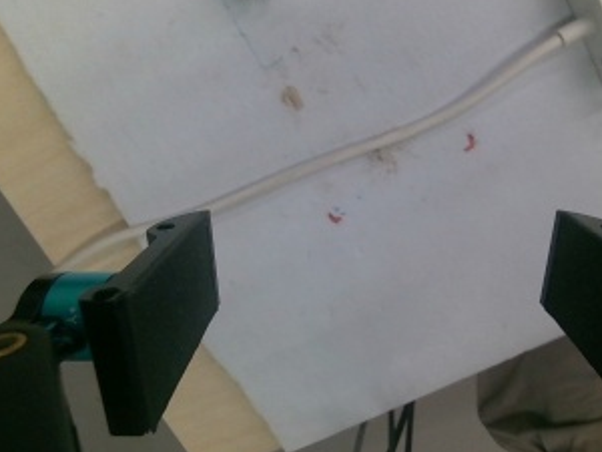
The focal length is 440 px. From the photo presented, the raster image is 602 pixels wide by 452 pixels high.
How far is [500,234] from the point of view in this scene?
267mm

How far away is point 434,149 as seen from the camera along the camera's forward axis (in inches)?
10.41

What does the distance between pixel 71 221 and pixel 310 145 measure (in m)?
0.18

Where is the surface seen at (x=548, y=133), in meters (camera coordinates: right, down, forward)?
(0.149, -0.056, 0.249)

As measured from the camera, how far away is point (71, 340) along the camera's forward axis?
0.08 m

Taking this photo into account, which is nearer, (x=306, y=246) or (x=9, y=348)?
(x=9, y=348)

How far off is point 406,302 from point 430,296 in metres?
0.02

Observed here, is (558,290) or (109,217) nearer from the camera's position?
(558,290)

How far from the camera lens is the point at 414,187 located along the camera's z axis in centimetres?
27.2

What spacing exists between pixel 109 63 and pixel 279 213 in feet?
0.48

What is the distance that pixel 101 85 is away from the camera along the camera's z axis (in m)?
0.30

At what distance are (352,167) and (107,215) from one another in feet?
0.58

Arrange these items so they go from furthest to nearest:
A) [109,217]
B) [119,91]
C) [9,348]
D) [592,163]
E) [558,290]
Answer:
[109,217] > [119,91] > [592,163] > [558,290] > [9,348]

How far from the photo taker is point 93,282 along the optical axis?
86 mm

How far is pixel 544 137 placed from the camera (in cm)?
25.0

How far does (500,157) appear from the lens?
0.845ft

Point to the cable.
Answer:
(388, 141)

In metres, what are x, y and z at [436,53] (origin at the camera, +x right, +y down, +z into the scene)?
(0.081, -0.103, 0.253)
